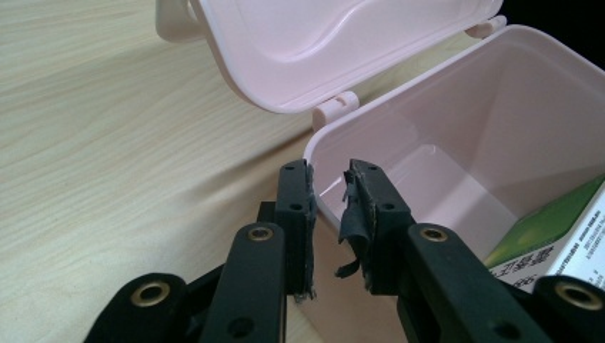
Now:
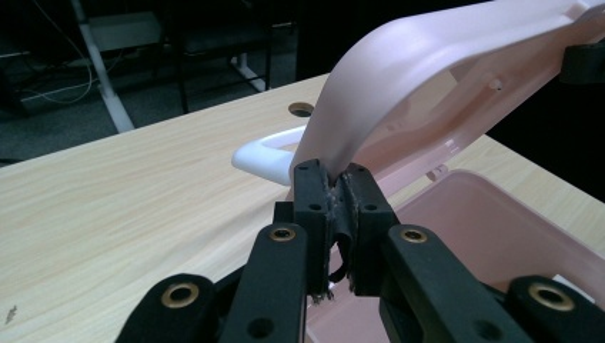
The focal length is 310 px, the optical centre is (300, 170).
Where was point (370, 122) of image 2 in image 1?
moved
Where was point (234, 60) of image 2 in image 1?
out of view
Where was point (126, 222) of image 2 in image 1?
[23, 81]
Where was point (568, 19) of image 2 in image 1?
out of view
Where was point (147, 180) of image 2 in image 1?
[54, 32]
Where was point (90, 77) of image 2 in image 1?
out of view
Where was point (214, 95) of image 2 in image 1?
out of view
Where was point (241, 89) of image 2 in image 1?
out of view
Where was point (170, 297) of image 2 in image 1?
on the gripper
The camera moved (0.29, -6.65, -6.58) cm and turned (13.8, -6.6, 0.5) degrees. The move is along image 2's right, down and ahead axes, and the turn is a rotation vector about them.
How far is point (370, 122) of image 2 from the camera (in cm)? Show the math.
Match in image 1: it moved, so can't triangulate
Depth ≈ 9.4 cm
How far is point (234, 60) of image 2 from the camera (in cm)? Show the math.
Match in image 1: out of view, so can't triangulate
Depth ≈ 195.0 cm
